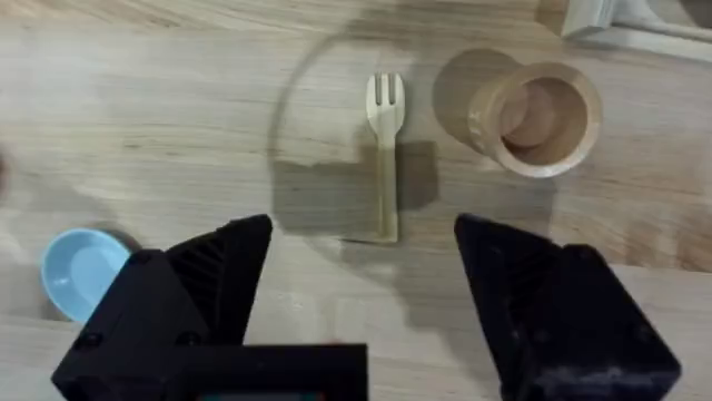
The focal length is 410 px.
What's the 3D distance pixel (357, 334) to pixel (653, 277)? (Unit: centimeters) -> Around 20.9cm, point to point.
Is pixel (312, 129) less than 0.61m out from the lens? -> yes
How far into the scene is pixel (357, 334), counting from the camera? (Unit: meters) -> Estimated at 0.306m.
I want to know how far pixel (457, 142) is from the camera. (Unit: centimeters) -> About 26.8cm.
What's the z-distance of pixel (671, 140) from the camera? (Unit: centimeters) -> I'd say 25.6cm.
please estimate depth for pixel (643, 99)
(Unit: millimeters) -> It's 252mm away.
